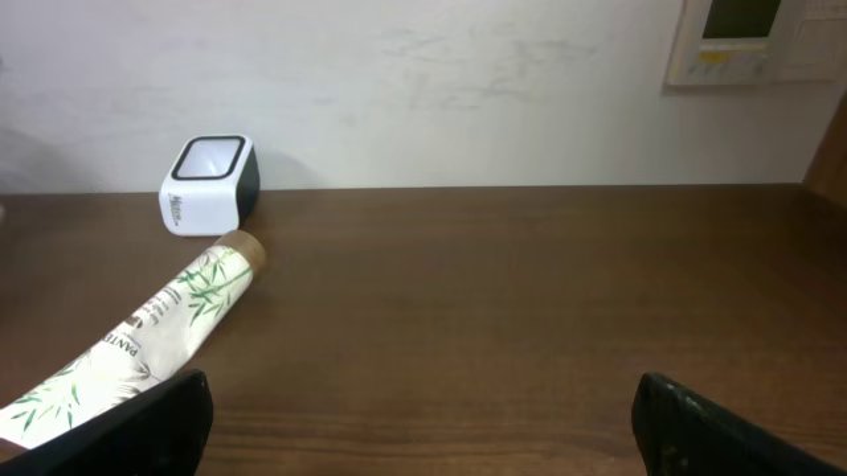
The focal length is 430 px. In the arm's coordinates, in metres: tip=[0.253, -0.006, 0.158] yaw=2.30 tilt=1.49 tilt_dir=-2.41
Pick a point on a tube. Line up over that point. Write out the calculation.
Tube: at (133, 337)
Spot straight below the gripper: below the image
Offset right in the image ≈ -0.199 m
Offset up in the image ≈ 0.152 m
Image right, in the arm's axes = (cos(yaw), sin(yaw)) = (cos(2.30), sin(2.30)) = (-0.666, 0.746)
Image up, in the arm's axes = (-sin(yaw), cos(yaw)) = (-0.746, -0.666)
Move = offset right × image right + offset up × image up = -0.199 × (-0.666, 0.746) + 0.152 × (-0.746, -0.666) = (0.019, -0.250) m
Goal = tip + move = (0.253, -0.006) + (0.019, -0.250) = (0.272, -0.256) m
Length of the move = √(0.019² + (-0.250)²) = 0.251 m
Already lined up (within 0.02 m)? 0.251 ≥ 0.02, so no
